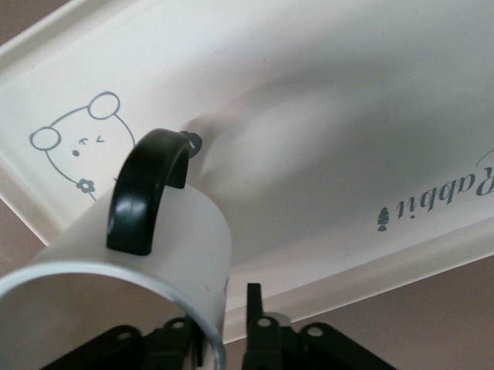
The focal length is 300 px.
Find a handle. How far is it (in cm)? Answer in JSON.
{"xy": [157, 163], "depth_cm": 10.5}
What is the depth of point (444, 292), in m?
0.211
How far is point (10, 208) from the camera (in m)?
0.186
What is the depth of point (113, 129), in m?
0.163
